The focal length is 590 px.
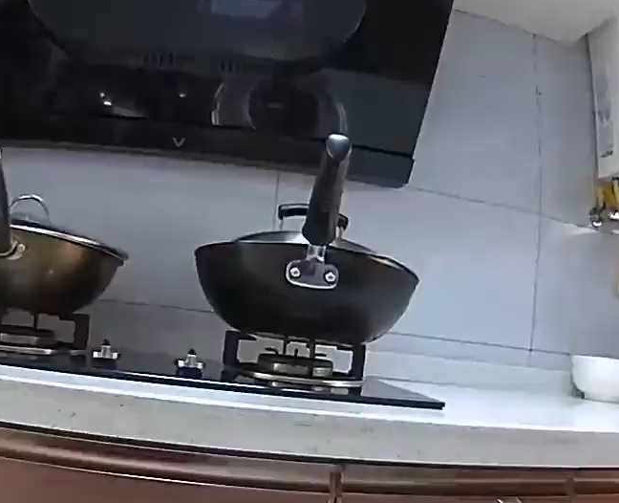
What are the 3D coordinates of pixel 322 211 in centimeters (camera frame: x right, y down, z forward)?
(1.4, -4.2, 62.5)

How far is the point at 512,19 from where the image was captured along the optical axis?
129.3cm

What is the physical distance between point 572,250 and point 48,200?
1143mm

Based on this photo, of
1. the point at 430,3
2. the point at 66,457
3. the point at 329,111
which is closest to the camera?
the point at 66,457

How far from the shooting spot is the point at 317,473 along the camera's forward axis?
54.4cm

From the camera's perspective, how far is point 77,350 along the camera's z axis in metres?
0.791

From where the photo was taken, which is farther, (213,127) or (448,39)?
(448,39)

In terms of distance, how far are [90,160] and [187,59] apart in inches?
13.00

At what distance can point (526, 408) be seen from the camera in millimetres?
802

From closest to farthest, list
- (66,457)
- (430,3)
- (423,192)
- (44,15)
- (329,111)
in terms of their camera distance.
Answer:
(66,457)
(44,15)
(430,3)
(329,111)
(423,192)

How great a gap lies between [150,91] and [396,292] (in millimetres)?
572

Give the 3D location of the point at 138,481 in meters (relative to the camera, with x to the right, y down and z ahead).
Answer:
(-0.159, 0.216, 0.508)

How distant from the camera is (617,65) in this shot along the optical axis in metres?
1.218

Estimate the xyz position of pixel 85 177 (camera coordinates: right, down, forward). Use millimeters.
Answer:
(-431, -153, 1089)

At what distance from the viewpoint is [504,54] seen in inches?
51.34

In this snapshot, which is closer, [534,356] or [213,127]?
[213,127]

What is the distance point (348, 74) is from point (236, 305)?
1.601 ft

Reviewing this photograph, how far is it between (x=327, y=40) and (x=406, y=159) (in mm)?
311

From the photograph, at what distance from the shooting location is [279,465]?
0.536 meters

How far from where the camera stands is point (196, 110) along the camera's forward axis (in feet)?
3.442

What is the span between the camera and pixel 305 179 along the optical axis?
1.173m

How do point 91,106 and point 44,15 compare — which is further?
point 91,106

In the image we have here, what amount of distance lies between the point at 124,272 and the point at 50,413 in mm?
614
